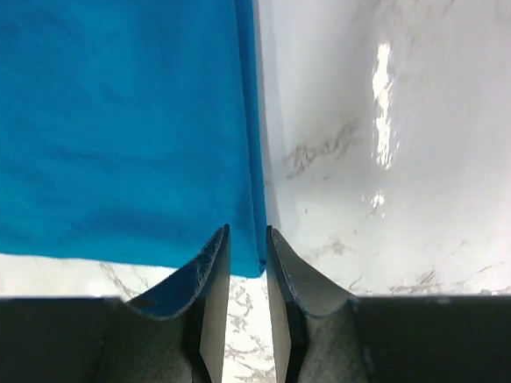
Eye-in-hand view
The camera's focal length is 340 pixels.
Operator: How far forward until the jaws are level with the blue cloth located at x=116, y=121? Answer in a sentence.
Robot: For the fingertips to be even with the blue cloth located at x=116, y=121, the arm must advance 5.0 cm.
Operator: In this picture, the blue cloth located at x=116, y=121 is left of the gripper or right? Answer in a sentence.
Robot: To grasp the blue cloth located at x=116, y=121, the jaws have to slide left.
